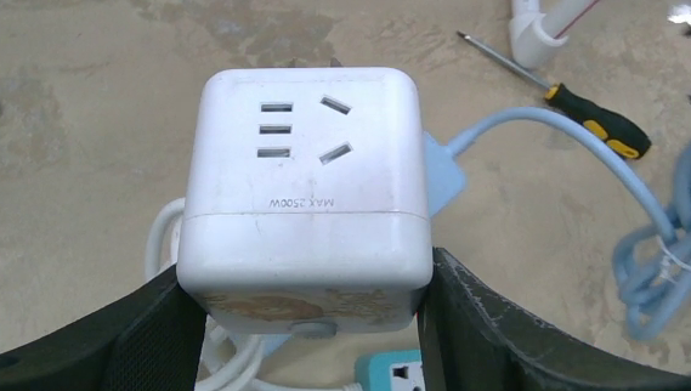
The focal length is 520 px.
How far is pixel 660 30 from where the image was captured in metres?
0.544

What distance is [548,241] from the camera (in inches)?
16.85

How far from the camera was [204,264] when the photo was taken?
0.108 metres

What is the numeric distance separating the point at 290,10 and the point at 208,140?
1.147 feet

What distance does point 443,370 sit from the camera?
11.7 centimetres

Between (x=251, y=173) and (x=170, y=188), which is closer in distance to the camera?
(x=251, y=173)

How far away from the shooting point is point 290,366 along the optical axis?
349 millimetres

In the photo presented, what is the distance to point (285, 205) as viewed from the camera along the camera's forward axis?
11.2 cm

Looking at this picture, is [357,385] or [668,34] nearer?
[357,385]

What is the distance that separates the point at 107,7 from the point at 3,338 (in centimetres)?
24.5

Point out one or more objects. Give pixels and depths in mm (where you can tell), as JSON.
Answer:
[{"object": "screwdriver", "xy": [592, 117]}, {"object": "white cube socket", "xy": [310, 177], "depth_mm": 114}]

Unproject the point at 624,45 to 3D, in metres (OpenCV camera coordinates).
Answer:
(0.287, -0.154, 0.524)

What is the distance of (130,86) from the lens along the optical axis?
38.1cm

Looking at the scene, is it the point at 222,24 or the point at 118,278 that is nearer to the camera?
the point at 118,278

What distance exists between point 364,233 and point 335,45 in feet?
1.160

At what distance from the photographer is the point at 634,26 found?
21.10 inches

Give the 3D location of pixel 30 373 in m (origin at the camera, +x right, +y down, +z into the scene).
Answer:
(-0.040, 0.023, 0.067)

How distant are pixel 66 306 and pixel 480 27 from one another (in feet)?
1.337
